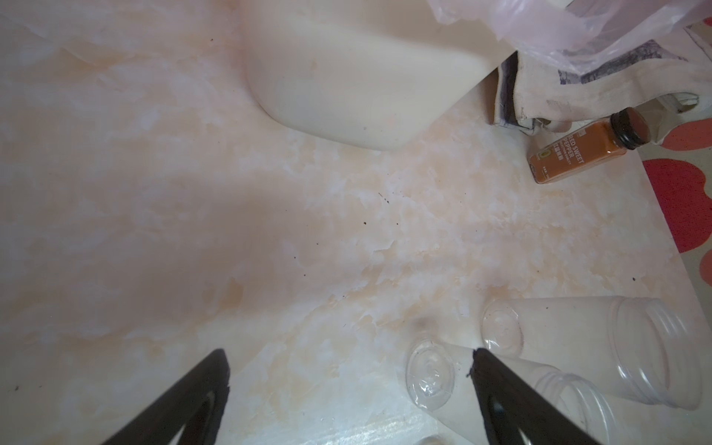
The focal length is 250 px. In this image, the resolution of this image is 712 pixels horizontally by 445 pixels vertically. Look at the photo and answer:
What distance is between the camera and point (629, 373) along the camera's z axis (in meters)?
0.155

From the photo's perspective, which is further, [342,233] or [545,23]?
[342,233]

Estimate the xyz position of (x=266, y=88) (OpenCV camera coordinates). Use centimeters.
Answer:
(-6.7, -9.7, 19.7)

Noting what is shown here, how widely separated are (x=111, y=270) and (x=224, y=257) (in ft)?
0.222

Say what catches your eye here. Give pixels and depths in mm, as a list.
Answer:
- jars (432, 369): 225 mm

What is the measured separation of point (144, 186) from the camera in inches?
7.26

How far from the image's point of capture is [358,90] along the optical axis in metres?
0.176

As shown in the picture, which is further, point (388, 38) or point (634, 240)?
point (634, 240)

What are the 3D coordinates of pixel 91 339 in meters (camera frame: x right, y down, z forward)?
(-0.160, 0.070, 0.153)

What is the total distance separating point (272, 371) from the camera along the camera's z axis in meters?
0.182

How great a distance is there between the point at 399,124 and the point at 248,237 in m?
0.153

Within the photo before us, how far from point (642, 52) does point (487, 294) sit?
14.50 inches

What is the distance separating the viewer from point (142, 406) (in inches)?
6.03

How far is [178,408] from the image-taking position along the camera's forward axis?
0.068m

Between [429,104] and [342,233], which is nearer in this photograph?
[429,104]

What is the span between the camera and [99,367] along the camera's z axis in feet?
0.496

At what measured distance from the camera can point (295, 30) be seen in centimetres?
14.1

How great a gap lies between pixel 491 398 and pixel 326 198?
0.181 m
